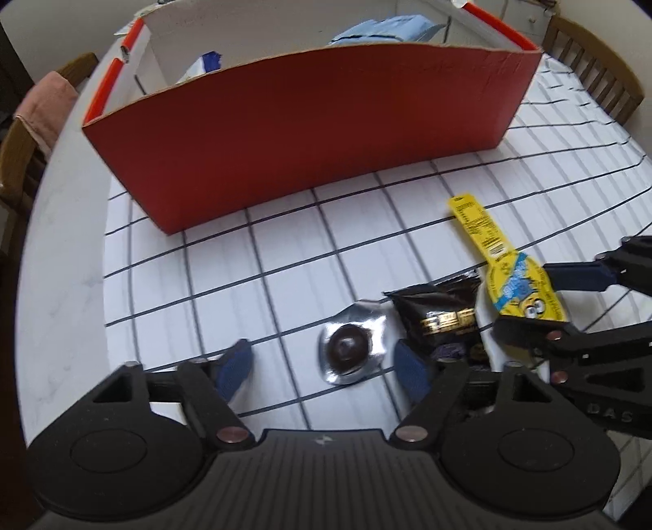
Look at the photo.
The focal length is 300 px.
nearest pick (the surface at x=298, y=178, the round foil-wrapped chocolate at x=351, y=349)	round foil-wrapped chocolate at x=351, y=349
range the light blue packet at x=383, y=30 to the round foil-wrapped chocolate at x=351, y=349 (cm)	22.3
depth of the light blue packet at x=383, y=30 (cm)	17.2
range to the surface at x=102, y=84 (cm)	11.7
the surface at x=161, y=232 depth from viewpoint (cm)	19.9
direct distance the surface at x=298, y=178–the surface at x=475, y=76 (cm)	13.2
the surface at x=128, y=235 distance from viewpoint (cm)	20.0
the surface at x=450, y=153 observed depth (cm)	21.5
